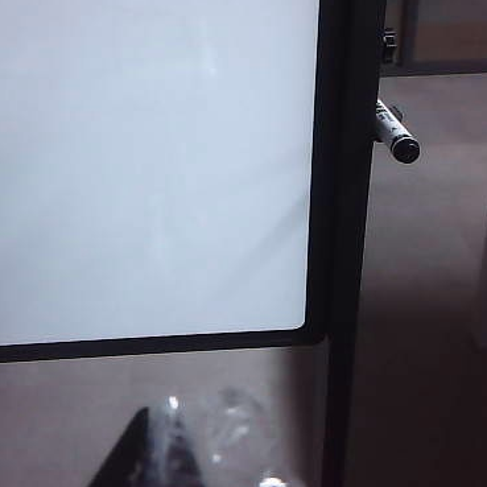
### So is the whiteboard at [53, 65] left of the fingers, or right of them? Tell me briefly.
Left for the whiteboard.

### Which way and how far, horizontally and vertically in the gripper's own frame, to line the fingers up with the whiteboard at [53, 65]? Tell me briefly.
Shift 9.7 cm left and 5.0 cm down.

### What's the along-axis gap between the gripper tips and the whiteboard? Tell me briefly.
29.0 cm from the fingertips.

